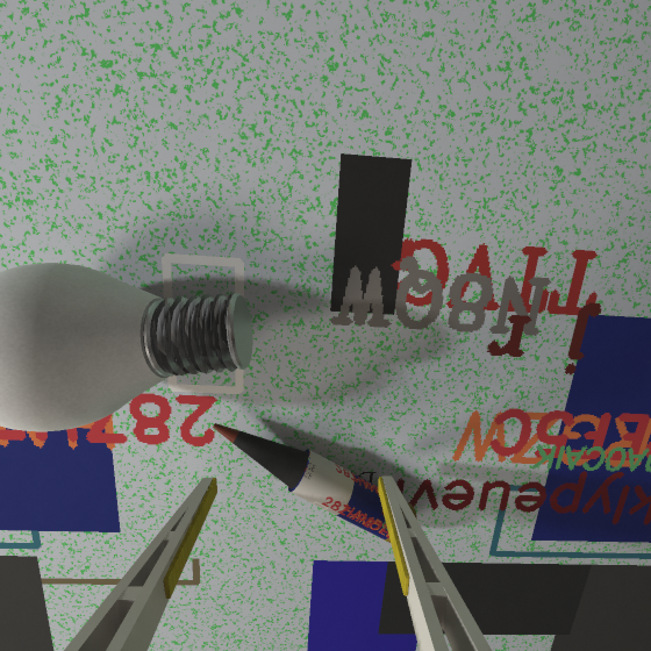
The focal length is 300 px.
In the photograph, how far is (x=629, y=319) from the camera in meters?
0.130

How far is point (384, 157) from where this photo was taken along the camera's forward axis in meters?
0.112

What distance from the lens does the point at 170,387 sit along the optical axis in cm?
12.9

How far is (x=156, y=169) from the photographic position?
11.1cm

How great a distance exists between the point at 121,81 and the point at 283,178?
0.206 feet

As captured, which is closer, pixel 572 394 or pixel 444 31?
pixel 444 31

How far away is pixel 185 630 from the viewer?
15.9 centimetres

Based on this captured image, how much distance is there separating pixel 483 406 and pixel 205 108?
16.5 centimetres

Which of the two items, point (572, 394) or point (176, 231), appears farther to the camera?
point (572, 394)

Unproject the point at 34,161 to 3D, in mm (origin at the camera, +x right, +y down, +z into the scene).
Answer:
(-105, -60, 108)

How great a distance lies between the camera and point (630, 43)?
0.352 feet

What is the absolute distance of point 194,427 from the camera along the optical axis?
134 millimetres

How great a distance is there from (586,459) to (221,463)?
175mm

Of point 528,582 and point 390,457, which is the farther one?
point 528,582

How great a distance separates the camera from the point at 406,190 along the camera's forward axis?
0.115m

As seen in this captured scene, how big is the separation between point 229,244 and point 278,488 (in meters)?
0.113

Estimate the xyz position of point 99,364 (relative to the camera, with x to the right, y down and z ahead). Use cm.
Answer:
(-6.1, 1.1, 8.1)
